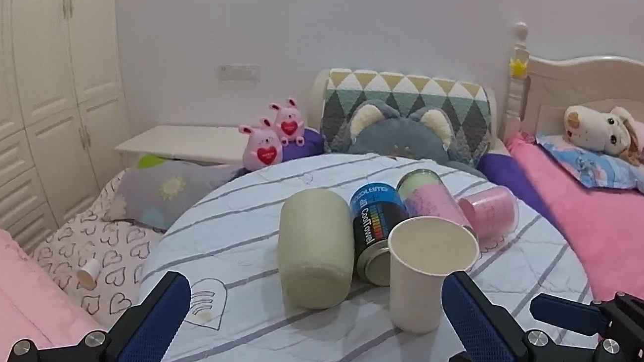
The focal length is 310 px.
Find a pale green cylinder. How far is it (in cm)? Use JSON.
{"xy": [316, 232], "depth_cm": 27.2}
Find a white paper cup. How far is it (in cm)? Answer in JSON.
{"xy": [429, 248], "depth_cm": 24.7}
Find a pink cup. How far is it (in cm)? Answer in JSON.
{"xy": [492, 210], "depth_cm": 32.3}
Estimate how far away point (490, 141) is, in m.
1.005
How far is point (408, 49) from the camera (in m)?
1.133
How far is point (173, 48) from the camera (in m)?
1.452
